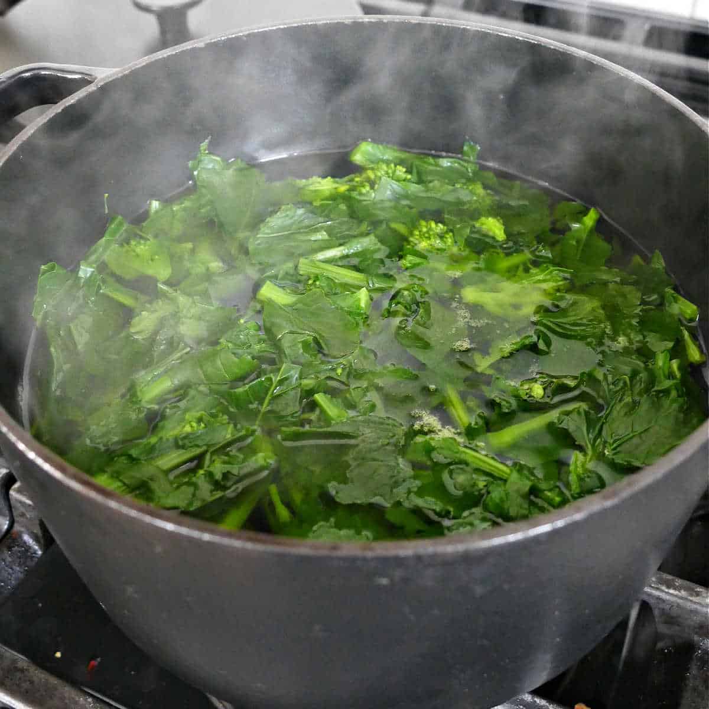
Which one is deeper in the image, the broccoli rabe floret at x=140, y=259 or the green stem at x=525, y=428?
The broccoli rabe floret.

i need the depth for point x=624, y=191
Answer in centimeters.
About 49.8 cm.

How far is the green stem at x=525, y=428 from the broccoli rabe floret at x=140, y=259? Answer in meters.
About 0.172 m.

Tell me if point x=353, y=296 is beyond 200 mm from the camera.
Yes.

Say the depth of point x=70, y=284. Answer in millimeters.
About 452 mm.

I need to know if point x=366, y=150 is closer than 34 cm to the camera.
No.

